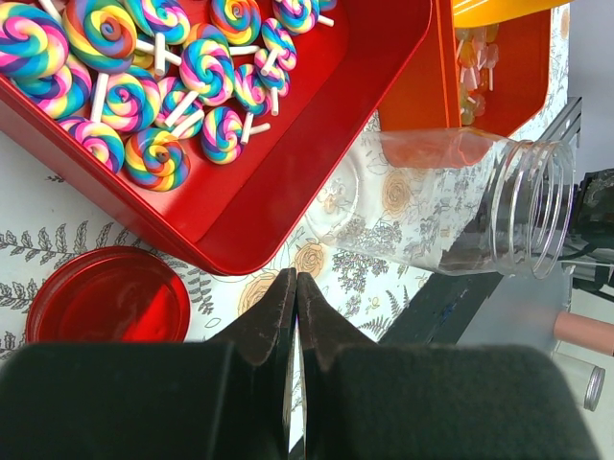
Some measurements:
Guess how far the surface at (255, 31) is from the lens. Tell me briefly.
I'd estimate 0.184 metres.
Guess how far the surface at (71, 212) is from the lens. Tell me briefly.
I'd estimate 0.149 metres.
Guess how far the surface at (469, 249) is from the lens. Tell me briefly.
I'd estimate 0.161 metres.
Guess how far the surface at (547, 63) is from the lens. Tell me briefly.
I'd estimate 0.329 metres.
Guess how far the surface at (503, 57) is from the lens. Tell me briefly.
I'd estimate 0.343 metres.
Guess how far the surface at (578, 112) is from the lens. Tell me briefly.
I'd estimate 0.650 metres.
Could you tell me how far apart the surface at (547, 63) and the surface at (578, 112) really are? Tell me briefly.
It comes to 0.424 metres.
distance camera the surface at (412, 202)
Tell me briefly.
0.178 metres or so.
